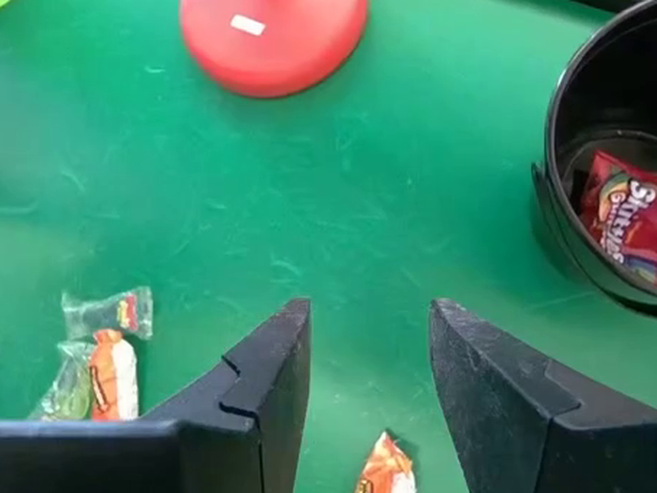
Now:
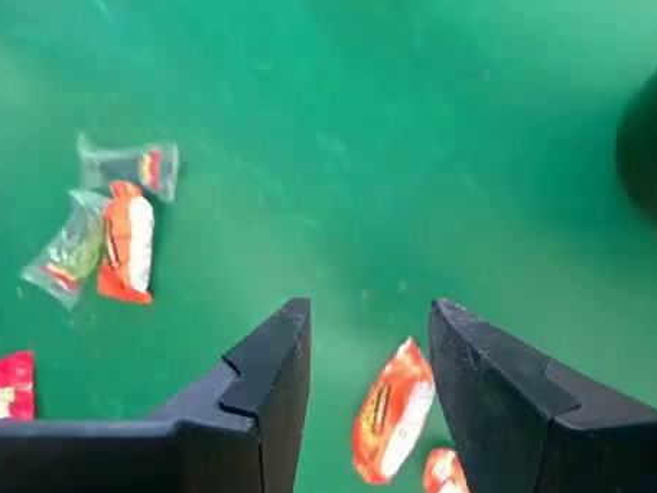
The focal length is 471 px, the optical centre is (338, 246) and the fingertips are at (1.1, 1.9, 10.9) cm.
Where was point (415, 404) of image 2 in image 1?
out of view
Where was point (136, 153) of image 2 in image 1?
[114, 301]
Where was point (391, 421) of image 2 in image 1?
out of view
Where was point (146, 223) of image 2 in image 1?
[129, 363]
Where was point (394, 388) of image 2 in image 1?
[376, 483]
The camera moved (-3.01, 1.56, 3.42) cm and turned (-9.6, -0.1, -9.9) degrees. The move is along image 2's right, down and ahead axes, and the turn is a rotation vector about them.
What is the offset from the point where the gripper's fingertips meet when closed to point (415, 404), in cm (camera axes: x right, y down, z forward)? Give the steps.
Match in image 1: out of view, so can't triangulate
Depth by eye: about 26.6 cm
Right of the camera = (x - centre x) * depth / focal length = (415 - 338) * 26.6 / 471 = 4.3 cm
Down from the camera = (y - centre y) * depth / focal length = (404 - 246) * 26.6 / 471 = 8.9 cm
From the fingertips = (right, down, depth) - fingertips = (4.3, 8.9, 26.6) - (1.1, 1.9, 10.9) = (3.2, 7.0, 15.7) cm
If I closed now, would that point be between the fingertips? no
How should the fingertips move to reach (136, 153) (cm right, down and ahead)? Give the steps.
Match in image 1: (114, 301)
Lens distortion: small
With the camera's turn undone = (114, 301) rotated by (9.6, 0.1, 9.9) degrees = (115, 183)
Parallax in y = 183 - 153 = 30 px
Pixels from centre = 183 - 246 = -63 px
Depth = (focal length * move down - pixels from centre * move ahead) / parallax = (471 * 1.56 - (-63) * 3.42) / 30 = (734.76 - (-215.46)) / 30 = 950.22 / 30 = 31.7 cm
Right of the camera = (x - centre x) * depth / focal length = (136 - 338) * 31.7 / 471 = -13.6 cm
Down from the camera = (y - centre y) * depth / focal length = (153 - 246) * 31.7 / 471 = -6.3 cm
From the fingertips = (right, down, depth) - fingertips = (-13.6, -6.3, 31.7) - (1.1, 1.9, 10.9) = (-14.7, -8.2, 20.8) cm
If I closed now, would that point be between the fingertips? no
